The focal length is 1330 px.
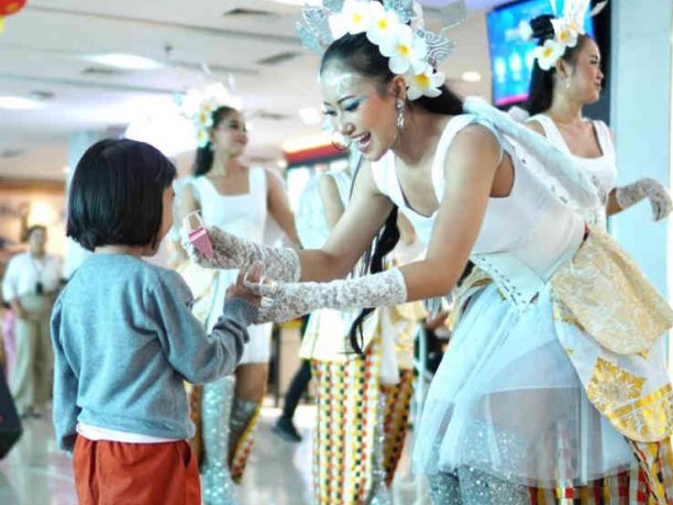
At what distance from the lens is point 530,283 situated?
2601 mm

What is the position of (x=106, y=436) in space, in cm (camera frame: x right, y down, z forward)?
(-42, 33, 244)

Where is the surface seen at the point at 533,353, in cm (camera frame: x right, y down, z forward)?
(38, 20, 256)

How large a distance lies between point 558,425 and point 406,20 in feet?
2.71

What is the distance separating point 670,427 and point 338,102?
36.8 inches

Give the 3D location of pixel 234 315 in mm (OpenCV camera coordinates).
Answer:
(-179, 110, 2350)

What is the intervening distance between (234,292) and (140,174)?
0.29 metres

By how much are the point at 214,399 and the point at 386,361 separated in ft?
2.43

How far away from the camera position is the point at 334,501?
4.41 m

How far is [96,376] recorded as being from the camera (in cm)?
243

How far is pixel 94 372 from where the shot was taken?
8.02 feet

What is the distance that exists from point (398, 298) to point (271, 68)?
772 centimetres

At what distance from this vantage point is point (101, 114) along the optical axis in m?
12.3

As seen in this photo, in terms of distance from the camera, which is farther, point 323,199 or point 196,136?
point 196,136

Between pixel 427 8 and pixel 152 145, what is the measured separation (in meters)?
5.32

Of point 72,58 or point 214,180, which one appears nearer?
point 214,180

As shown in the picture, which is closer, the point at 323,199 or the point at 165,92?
the point at 323,199

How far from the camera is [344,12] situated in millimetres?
2438

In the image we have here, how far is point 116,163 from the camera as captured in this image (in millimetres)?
2421

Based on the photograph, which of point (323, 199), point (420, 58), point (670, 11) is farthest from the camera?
point (670, 11)

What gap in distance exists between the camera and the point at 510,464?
2.47 meters

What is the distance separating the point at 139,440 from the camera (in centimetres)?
242

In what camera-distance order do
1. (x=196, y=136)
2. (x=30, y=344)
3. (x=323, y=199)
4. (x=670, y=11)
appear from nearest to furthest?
1. (x=323, y=199)
2. (x=196, y=136)
3. (x=670, y=11)
4. (x=30, y=344)
